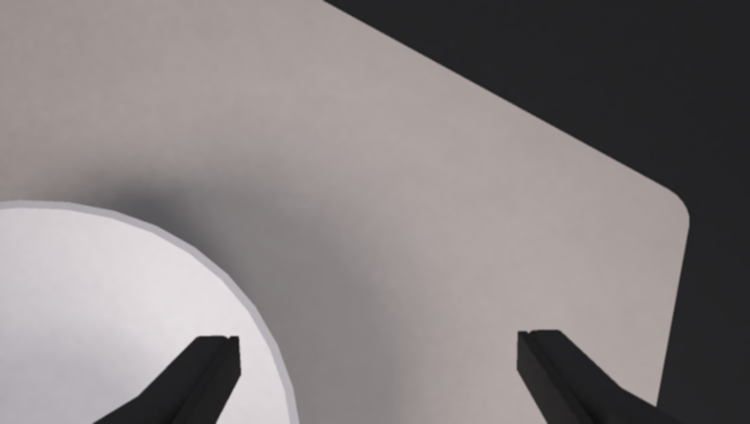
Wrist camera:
Q1. In the gripper's frame of reference, is point x=386, y=138 up or down from the jaws' axis, and how much (centimetres)?
A1. 4.2 centimeters up

Q2. How far away along the pointing direction is point x=386, y=138 from the gripper fingertips (centimetres)?
A2. 17.0 centimeters

Q3. Give the horizontal offset in the image from the fingertips to point x=296, y=333. Answer in centimetres.
A3. 3.3 centimeters left

Q4. How far to the left or right of where the gripper is pointing is point x=386, y=138 (centimetres)?
A4. 0.5 centimeters right

Q5. How far is point x=409, y=275 displaced sideways from the gripper fingers (centimetres)?
A5. 1.5 centimeters right

